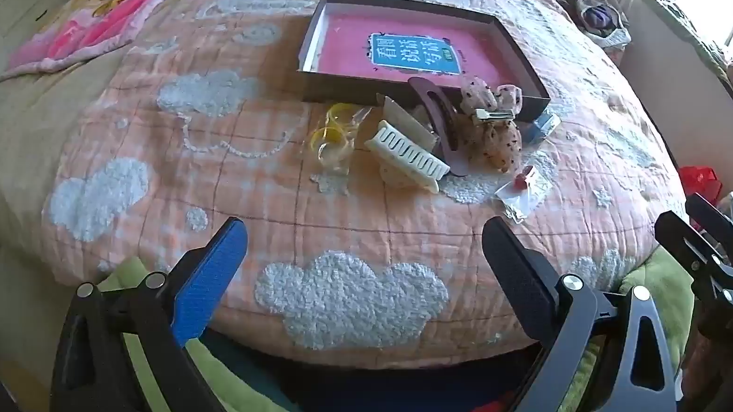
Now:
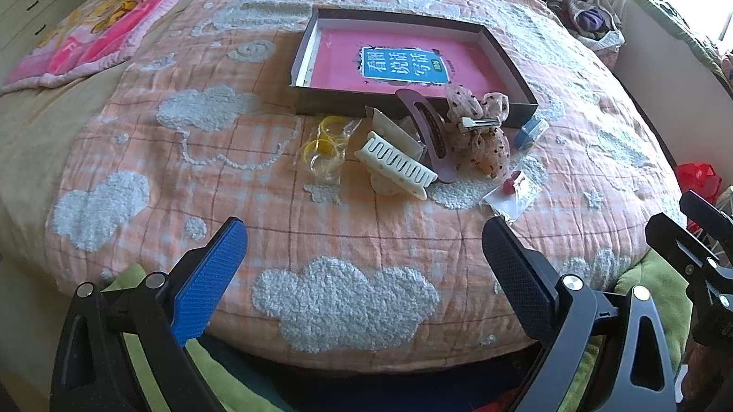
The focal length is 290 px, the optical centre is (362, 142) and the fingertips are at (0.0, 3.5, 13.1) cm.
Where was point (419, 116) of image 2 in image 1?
[432, 106]
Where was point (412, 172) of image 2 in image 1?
[424, 164]
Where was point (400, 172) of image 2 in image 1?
[413, 164]
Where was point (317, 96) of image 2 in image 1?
[325, 82]
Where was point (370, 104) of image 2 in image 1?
[382, 92]
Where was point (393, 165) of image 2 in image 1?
[405, 156]
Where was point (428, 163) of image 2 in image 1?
[440, 155]
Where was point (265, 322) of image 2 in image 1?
[269, 318]
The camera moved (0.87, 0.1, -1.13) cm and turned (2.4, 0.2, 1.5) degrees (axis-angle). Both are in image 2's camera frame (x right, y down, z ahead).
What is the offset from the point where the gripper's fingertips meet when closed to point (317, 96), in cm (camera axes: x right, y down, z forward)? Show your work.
Same point in image 1: (325, 82)
Lens distortion: small
Corrected for the turn = (325, 82) rotated by (-2.4, -0.2, -1.5) degrees = (323, 96)
Shift in x = 323 - 317 = 6 px, too small to triangulate
Depth ~ 30.2 cm
Right of the camera ~ -4.8 cm
Down from the camera ~ -4.9 cm
From the fingertips = (right, down, depth) - fingertips = (-4.8, -4.9, 30.2) - (0.0, 3.5, 13.1) = (-4.8, -8.4, 17.1) cm
Between the fingers? no
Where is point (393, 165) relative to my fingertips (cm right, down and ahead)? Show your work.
Same point in image 1: (405, 156)
Lens distortion: small
Corrected for the turn = (405, 156) rotated by (-2.4, -0.2, -1.5) degrees = (405, 167)
Shift in x = 405 - 393 = 12 px
Pixels from centre = 405 - 362 = 43 px
Depth = (focal length * move right - pixels from centre * move ahead) / shift = (290 * 0.87 - 43 * (-1.13)) / 12 = (252.3 - (-48.59)) / 12 = 300.89 / 12 = 25.1 cm
Right of the camera = (x - centre x) * depth / focal length = (393 - 362) * 25.1 / 290 = 2.7 cm
Down from the camera = (y - centre y) * depth / focal length = (165 - 142) * 25.1 / 290 = 2.0 cm
From the fingertips = (right, down, depth) - fingertips = (2.7, 2.0, 25.1) - (0.0, 3.5, 13.1) = (2.7, -1.5, 12.0) cm
Between the fingers? no
